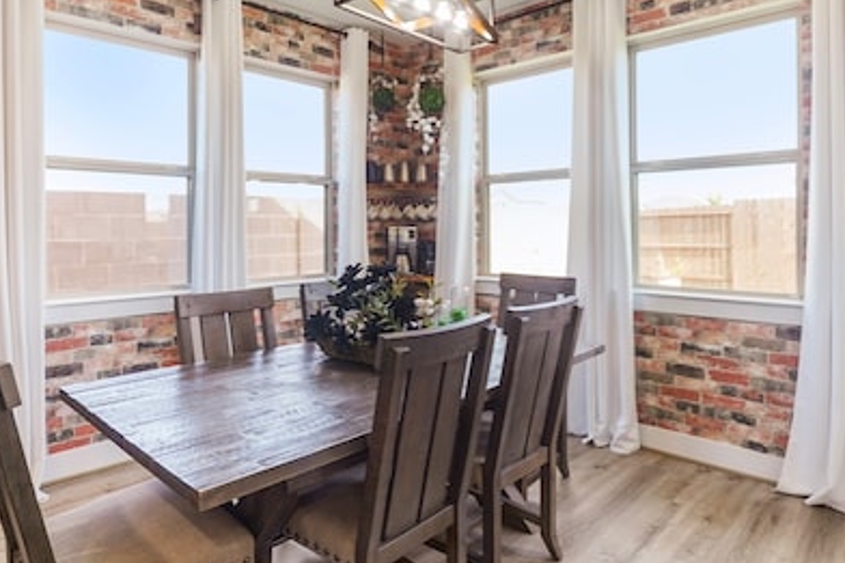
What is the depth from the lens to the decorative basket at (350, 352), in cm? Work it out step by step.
Opposite edges: (316, 344), (377, 350)
True span across the view ≈ 24.0 cm
Span in the image = √((377 - 316)² + (350 - 344)²) = 61 px
Focal length ≈ 610 px
Distance = focal length · true span / span in the image = 610 · 24.0 / 61 = 240.0 cm
